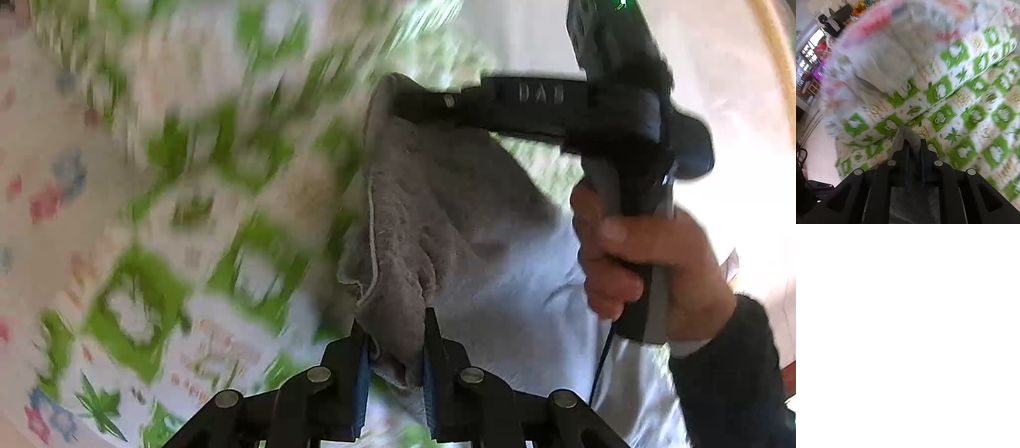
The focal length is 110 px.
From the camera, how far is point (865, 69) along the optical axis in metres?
0.106

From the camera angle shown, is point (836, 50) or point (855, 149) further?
point (855, 149)

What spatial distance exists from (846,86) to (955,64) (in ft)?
0.495

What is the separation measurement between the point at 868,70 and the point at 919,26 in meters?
0.072

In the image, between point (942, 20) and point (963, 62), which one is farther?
point (963, 62)

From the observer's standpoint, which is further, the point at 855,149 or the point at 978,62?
the point at 855,149

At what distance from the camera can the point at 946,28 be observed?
0.089m

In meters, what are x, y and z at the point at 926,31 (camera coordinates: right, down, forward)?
(0.018, -0.084, 0.091)

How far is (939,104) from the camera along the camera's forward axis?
18.5 cm

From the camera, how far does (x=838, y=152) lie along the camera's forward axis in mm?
304

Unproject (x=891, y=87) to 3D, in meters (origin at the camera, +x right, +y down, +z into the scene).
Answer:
(-0.018, -0.026, 0.116)

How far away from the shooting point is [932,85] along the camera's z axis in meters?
0.149

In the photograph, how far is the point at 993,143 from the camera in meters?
0.122

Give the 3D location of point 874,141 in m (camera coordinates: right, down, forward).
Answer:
(-0.064, 0.055, 0.196)

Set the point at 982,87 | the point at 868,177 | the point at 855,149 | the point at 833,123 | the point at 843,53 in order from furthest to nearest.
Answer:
the point at 855,149, the point at 982,87, the point at 833,123, the point at 843,53, the point at 868,177

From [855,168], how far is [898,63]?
21.7cm

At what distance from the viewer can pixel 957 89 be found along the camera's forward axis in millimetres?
172

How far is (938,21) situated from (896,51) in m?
0.059

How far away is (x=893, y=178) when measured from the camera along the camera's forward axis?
0.219 ft

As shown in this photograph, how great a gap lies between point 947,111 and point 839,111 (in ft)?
0.544

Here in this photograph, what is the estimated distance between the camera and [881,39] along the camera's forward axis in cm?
9.2

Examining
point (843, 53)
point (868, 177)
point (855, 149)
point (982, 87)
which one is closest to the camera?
point (868, 177)

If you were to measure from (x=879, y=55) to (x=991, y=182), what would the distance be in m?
0.221
